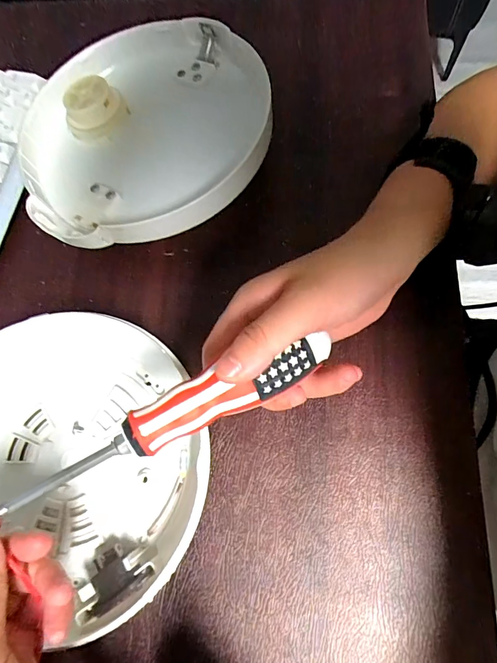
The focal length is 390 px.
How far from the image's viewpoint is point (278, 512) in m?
0.270

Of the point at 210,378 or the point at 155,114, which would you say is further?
the point at 155,114

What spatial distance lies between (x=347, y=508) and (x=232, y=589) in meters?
0.092

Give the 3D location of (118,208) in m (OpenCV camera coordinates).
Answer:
(-0.101, -0.095, 0.304)

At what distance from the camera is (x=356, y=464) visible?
27.6 centimetres

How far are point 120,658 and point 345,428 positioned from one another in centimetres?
20.9

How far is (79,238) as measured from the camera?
27.9 cm

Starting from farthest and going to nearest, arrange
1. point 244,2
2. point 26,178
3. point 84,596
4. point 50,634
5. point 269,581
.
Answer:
point 244,2 → point 26,178 → point 269,581 → point 84,596 → point 50,634

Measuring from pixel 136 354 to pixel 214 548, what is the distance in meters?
0.150

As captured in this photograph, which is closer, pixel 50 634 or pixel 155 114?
pixel 50 634

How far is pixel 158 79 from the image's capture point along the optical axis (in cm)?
34.6

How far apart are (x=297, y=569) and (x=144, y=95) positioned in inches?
15.57

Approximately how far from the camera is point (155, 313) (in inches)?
13.32

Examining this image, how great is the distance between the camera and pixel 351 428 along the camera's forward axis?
0.283 meters

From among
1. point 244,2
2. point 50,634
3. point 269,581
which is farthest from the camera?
point 244,2

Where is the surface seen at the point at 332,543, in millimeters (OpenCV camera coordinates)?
(56, 142, 263)

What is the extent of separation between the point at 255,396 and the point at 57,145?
29.4cm

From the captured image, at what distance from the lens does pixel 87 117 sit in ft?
1.057

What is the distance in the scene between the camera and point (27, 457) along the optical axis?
284mm

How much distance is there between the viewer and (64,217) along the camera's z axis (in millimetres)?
315

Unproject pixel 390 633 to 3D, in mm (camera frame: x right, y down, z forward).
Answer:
(89, 189, 246)

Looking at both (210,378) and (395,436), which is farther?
(395,436)

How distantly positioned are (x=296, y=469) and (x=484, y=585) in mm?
157
